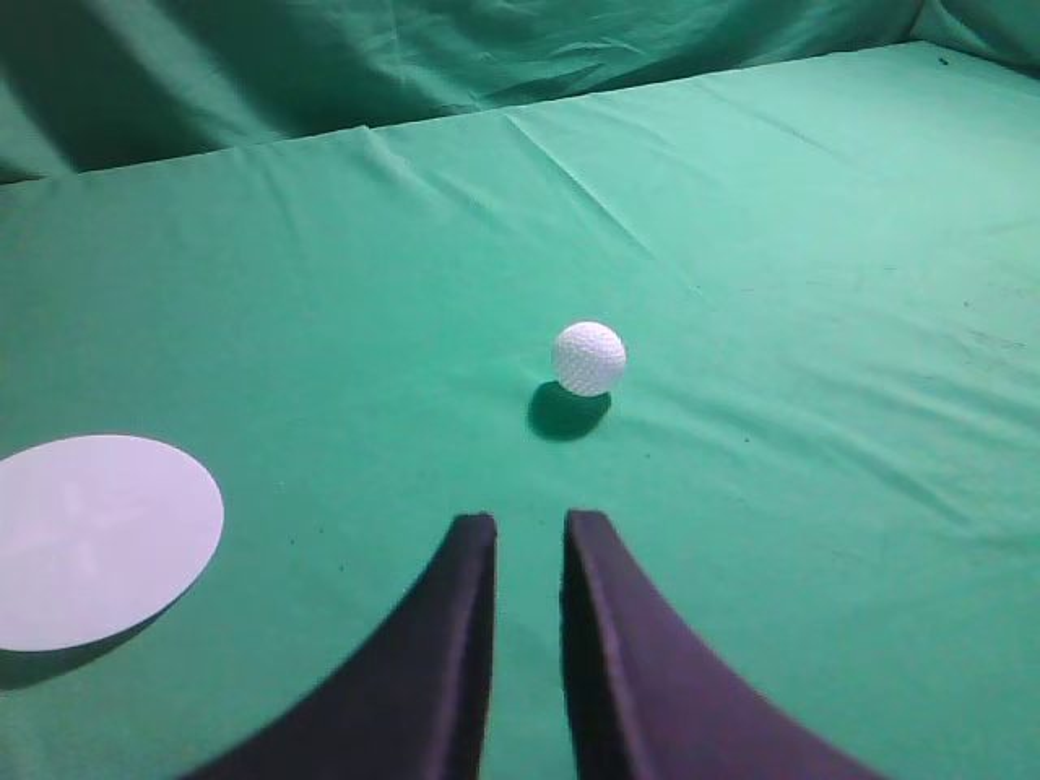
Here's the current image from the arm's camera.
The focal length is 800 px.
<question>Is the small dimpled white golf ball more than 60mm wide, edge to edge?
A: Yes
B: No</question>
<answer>B</answer>
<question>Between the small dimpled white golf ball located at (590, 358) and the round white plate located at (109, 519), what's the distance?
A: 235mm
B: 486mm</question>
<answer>A</answer>
